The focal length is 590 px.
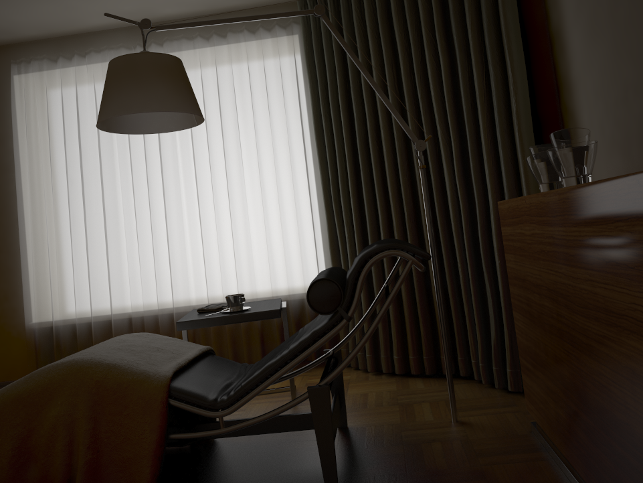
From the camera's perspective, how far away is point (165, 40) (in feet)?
13.1

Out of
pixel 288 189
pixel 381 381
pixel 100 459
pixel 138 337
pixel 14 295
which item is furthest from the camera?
pixel 14 295

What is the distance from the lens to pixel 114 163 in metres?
4.04

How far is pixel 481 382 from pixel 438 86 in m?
1.55

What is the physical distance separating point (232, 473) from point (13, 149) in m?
2.96

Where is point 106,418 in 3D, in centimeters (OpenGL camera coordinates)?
(-75, -61, -214)

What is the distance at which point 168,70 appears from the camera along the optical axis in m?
2.41

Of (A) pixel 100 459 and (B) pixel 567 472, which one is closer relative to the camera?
(B) pixel 567 472

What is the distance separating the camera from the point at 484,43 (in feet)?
9.30

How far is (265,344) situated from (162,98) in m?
2.08

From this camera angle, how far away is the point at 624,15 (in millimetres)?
1951

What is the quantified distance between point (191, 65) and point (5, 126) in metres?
1.44

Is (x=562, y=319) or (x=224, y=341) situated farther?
(x=224, y=341)

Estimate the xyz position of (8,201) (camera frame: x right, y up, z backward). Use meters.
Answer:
(-2.22, 0.29, -4.20)

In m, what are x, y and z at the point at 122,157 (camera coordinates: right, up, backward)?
(-1.36, 0.58, -4.02)

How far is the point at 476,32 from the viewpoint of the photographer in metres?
2.82

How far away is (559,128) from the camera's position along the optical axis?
2764 mm

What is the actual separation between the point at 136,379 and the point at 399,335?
167cm

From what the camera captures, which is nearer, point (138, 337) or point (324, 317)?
point (324, 317)

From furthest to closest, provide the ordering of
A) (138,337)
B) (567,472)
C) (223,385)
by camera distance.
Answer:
(138,337) > (223,385) > (567,472)

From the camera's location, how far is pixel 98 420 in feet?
7.01

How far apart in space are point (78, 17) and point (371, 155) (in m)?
2.19

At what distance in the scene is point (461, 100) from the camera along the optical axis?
3013 mm
